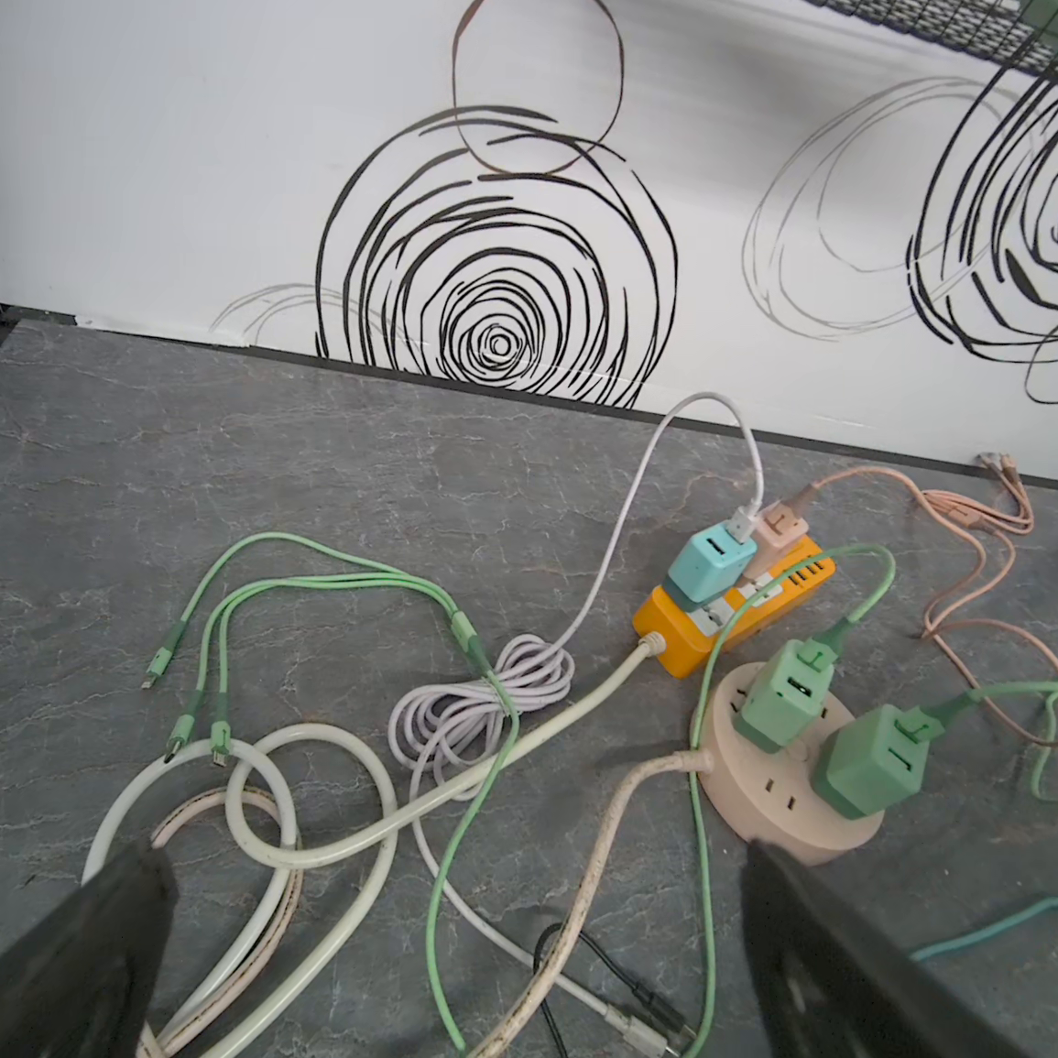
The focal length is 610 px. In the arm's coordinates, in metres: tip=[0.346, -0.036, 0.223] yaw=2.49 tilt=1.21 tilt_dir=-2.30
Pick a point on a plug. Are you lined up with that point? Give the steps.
Plug: pixel (788, 690)
Going straight down, the gripper lands at: (343, 1026)
Gap right in the image ≈ 0.207 m
Gap up in the image ≈ 0.124 m
Image right, in the arm's axes = (cos(yaw), sin(yaw)) = (cos(2.49), sin(2.49)) = (-0.795, 0.606)
Image up, in the arm's axes = (-sin(yaw), cos(yaw)) = (-0.606, -0.795)
Move = gap right × image right + gap up × image up = 0.207 × (-0.795, 0.606) + 0.124 × (-0.606, -0.795) = (-0.240, 0.027) m
Target = tip + move = (0.346, -0.036) + (-0.240, 0.027) = (0.106, -0.009) m
Length of the move = √((-0.240)² + 0.027²) = 0.242 m
Lined up (within 0.02 m)? 0.242 ≥ 0.02, so no
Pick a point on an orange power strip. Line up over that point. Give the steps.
Orange power strip: pixel (659, 617)
Going straight down, the gripper lands at: (343, 1026)
Gap right in the image ≈ 0.176 m
Gap up in the image ≈ 0.192 m
Image right, in the arm's axes = (cos(yaw), sin(yaw)) = (cos(2.49), sin(2.49)) = (-0.795, 0.606)
Image up, in the arm's axes = (-sin(yaw), cos(yaw)) = (-0.606, -0.795)
Move = gap right × image right + gap up × image up = 0.176 × (-0.795, 0.606) + 0.192 × (-0.606, -0.795) = (-0.256, -0.046) m
Target = tip + move = (0.346, -0.036) + (-0.256, -0.046) = (0.090, -0.082) m
Length of the move = √((-0.256)² + (-0.046)²) = 0.260 m
Already lined up (within 0.02 m)? 0.260 ≥ 0.02, so no
